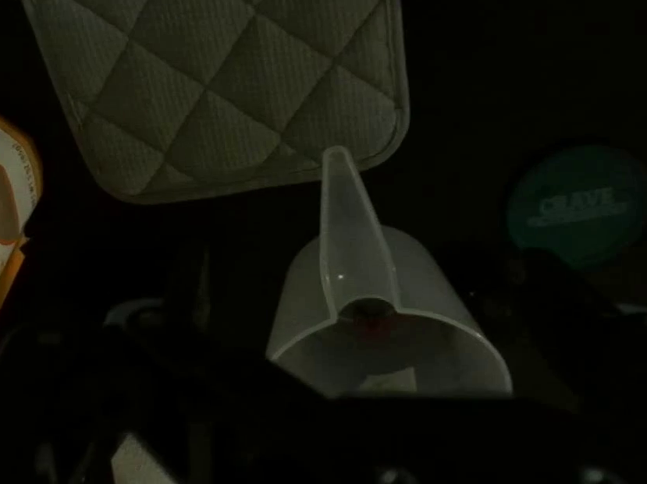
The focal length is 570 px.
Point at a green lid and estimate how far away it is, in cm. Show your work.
Location: (581, 196)
Edge pixels: (519, 181), (644, 225)
Size in pixels = sqrt((644 - 519)^2 + (225 - 181)^2) = 133 px
Physical size: about 8.6 cm
Depth = focal length * physical size / size in pixels = 570 * 8.6 / 133 = 36.9 cm
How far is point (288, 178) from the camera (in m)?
0.361
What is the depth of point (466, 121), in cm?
34.7
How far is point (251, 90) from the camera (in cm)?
33.6
